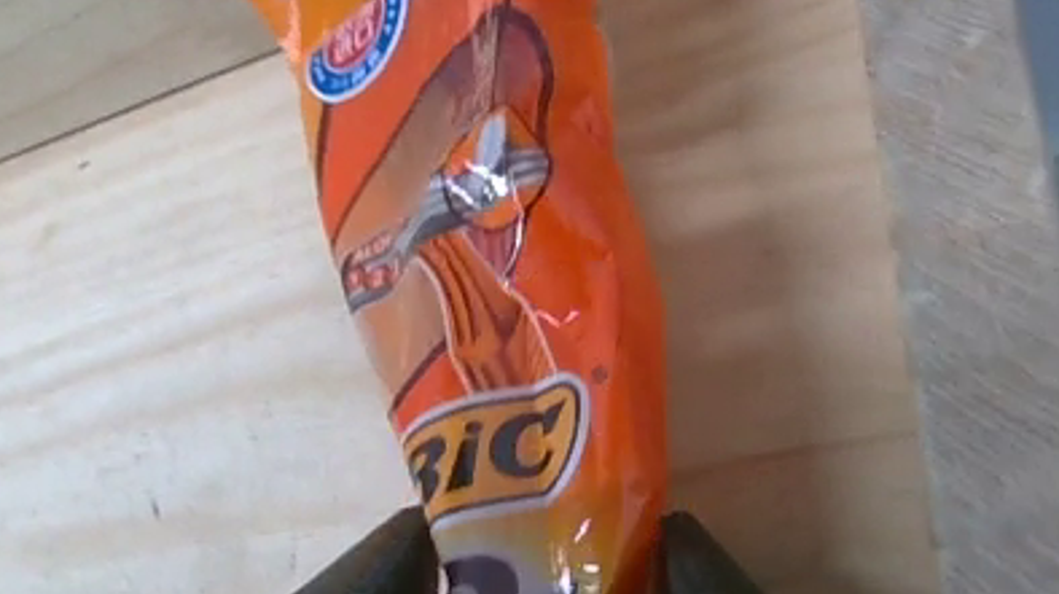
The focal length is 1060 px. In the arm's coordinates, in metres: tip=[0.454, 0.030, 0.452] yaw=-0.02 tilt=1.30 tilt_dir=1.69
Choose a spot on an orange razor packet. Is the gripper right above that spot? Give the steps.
Orange razor packet: pixel (431, 14)
Where the gripper would land: (541, 537)
Offset right in the image ≈ 0.000 m
Offset up in the image ≈ 0.066 m
Image right, in the arm's axes = (cos(yaw), sin(yaw)) = (cos(-0.02), sin(-0.02)) = (1.000, -0.020)
Image up, in the arm's axes = (-sin(yaw), cos(yaw)) = (0.020, 1.000)
Move = offset right × image right + offset up × image up = 0.000 × (1.000, -0.020) + 0.066 × (0.020, 1.000) = (0.001, 0.066) m
Goal = tip + move = (0.454, 0.030) + (0.001, 0.066) = (0.455, 0.096) m
Length of the move = √(0.001² + 0.066²) = 0.066 m
Lined up (within 0.02 m)? 0.066 ≥ 0.02, so no
